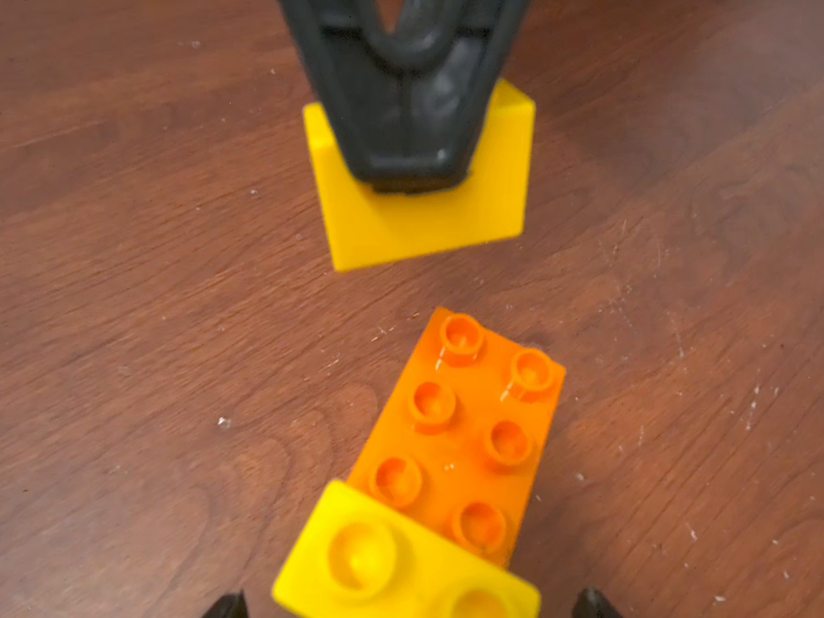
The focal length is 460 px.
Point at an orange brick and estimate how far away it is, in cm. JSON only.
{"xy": [450, 455], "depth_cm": 8.5}
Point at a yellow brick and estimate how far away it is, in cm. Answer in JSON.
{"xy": [388, 586], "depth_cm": 7.0}
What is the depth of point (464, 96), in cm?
6.1
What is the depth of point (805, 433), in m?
0.179
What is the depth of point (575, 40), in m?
0.300
